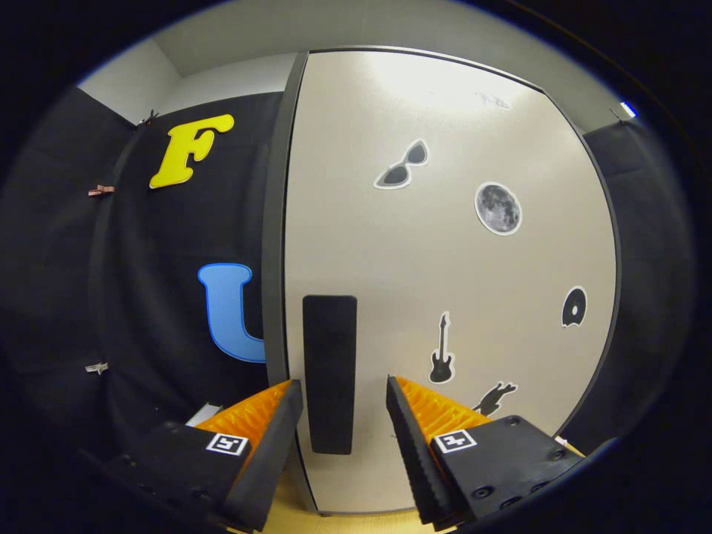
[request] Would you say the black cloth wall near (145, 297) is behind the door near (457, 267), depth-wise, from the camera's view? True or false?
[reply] True.
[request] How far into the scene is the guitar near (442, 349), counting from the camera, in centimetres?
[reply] Close to 16.1 centimetres.
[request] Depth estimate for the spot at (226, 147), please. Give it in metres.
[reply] That's 0.679 metres.
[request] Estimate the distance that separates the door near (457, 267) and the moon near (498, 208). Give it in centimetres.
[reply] The distance is about 6.8 centimetres.
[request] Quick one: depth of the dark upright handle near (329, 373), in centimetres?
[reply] 15.6 centimetres or so.
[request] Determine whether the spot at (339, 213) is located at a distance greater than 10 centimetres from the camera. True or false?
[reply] True.
